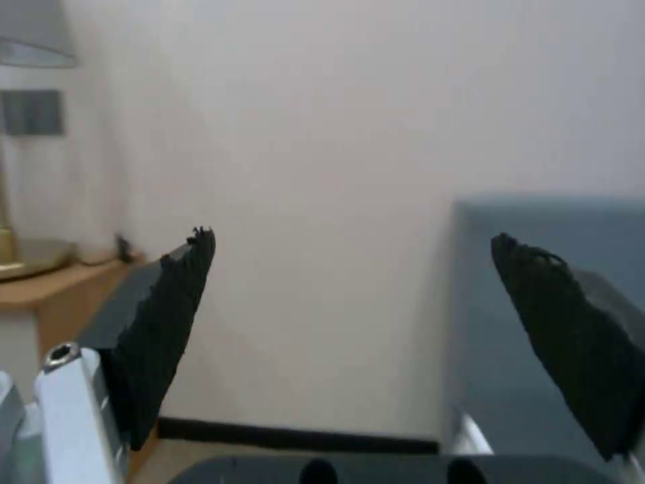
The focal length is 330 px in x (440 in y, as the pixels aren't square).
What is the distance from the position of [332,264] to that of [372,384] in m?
0.279

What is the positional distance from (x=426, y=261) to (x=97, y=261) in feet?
2.708

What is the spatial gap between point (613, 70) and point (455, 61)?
0.356 metres

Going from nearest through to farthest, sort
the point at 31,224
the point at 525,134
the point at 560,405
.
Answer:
the point at 560,405
the point at 525,134
the point at 31,224

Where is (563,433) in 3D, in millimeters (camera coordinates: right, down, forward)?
(391, 233, 528)

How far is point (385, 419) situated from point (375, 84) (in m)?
0.683

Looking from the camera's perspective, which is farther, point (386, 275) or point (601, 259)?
point (386, 275)

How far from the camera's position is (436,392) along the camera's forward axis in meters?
0.900

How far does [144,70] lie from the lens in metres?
0.859

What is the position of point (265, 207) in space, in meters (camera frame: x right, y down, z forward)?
(-0.154, -0.071, 0.875)

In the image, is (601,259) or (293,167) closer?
(601,259)

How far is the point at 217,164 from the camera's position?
873 mm

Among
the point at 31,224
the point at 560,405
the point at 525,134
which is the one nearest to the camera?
the point at 560,405

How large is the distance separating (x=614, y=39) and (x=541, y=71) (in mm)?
156

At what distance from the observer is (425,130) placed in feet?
2.664

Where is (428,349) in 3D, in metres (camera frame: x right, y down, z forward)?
(0.286, 0.217, 0.885)

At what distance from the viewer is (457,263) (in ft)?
2.523

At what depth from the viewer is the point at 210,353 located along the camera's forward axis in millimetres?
941

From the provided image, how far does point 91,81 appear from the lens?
0.877 meters

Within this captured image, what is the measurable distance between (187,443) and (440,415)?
734mm

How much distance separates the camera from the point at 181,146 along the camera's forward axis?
876 mm

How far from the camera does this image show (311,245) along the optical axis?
87.7 cm

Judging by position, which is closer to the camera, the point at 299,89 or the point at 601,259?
the point at 601,259
